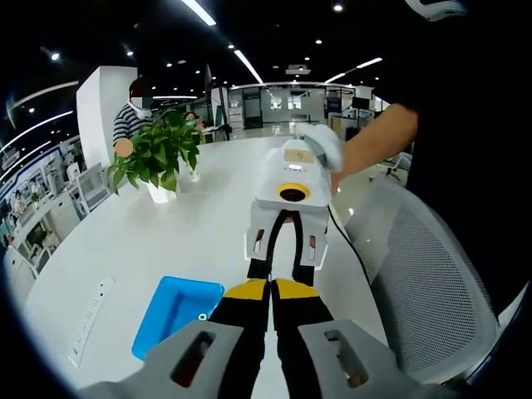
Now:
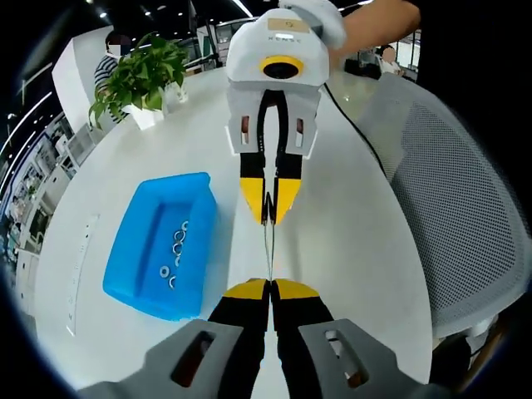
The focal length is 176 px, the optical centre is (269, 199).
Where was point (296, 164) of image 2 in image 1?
moved
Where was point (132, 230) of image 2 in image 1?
[156, 313]
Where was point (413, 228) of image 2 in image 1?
[390, 316]
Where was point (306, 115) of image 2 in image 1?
moved
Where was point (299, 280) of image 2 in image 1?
hidden
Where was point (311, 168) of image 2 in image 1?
hidden
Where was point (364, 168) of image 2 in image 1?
[350, 272]
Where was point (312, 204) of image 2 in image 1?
hidden
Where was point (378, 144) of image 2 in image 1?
[367, 244]
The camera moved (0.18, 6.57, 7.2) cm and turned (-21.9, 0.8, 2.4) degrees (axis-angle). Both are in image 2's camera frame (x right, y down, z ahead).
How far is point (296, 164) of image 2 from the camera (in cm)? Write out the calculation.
Match in image 1: it moved, so can't triangulate
Estimated depth ≈ 15.1 cm
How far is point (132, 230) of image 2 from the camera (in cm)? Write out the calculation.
Match in image 1: (156, 313)
Lens distortion: too large to triangulate
Estimated depth ≈ 18.1 cm
